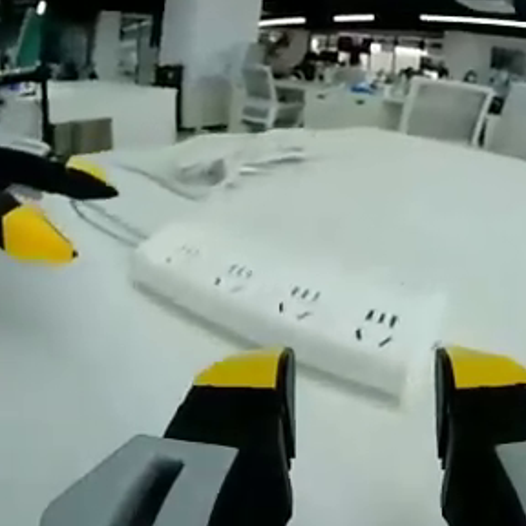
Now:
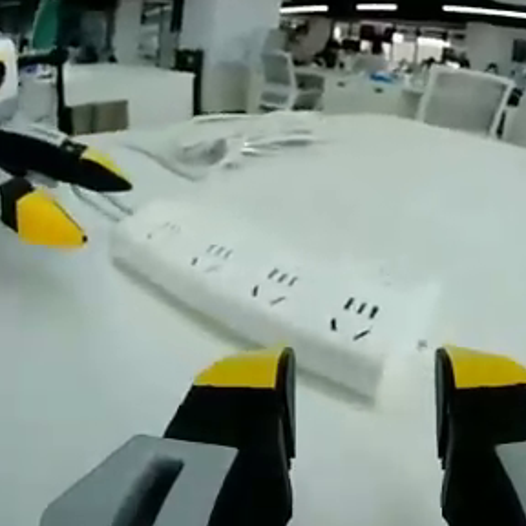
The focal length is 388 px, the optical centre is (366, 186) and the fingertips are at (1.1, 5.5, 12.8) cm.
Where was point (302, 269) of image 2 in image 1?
[321, 284]
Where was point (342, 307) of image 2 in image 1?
[364, 318]
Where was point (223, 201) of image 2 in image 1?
[225, 220]
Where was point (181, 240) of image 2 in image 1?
[200, 262]
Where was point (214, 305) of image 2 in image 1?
[241, 323]
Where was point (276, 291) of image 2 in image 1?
[301, 306]
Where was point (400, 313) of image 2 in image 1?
[415, 320]
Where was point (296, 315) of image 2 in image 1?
[322, 327]
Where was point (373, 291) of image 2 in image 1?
[390, 302]
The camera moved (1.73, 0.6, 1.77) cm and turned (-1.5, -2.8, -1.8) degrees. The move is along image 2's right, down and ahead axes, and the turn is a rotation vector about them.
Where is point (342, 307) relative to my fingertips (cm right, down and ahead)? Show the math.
Same point in image 1: (364, 318)
Lens distortion: small
With the camera's turn undone = (364, 318) rotated by (1.5, 2.8, 1.8) degrees = (379, 307)
Parallax in x = 379 - 342 = 37 px
Pixels from centre = 379 - 366 = 13 px
Depth = (focal length × move right - pixels from centre × move ahead) / parallax = (388 × 1.73 - 13 × 1.77) / 37 = (671.24 - 23.01) / 37 = 648.23 / 37 = 17.5 cm
Right of the camera ≈ -1.1 cm
Down from the camera ≈ 5.7 cm
From the fingertips = (right, down, depth) - fingertips = (-1.1, 5.7, 17.5) - (1.1, 5.5, 12.8) = (-2.2, 0.2, 4.7) cm
Between the fingers? no
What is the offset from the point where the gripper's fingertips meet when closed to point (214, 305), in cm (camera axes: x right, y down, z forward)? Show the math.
Same point in image 1: (241, 323)
Lens distortion: significant, but it mostly cancels in the depth
With the camera's turn undone = (241, 323) rotated by (1.5, 2.8, 1.8) degrees = (259, 306)
Parallax in x = 259 - 214 = 45 px
Pixels from centre = 259 - 366 = -107 px
Depth = (focal length × move right - pixels from centre × move ahead) / parallax = (388 × 1.73 - (-107) × 1.77) / 45 = (671.24 - (-189.39)) / 45 = 860.63 / 45 = 19.1 cm
Right of the camera ≈ -8.2 cm
Down from the camera ≈ 6.5 cm
From the fingertips = (right, down, depth) - fingertips = (-8.2, 6.5, 19.1) - (1.1, 5.5, 12.8) = (-9.3, 1.0, 6.3) cm
Between the fingers? no
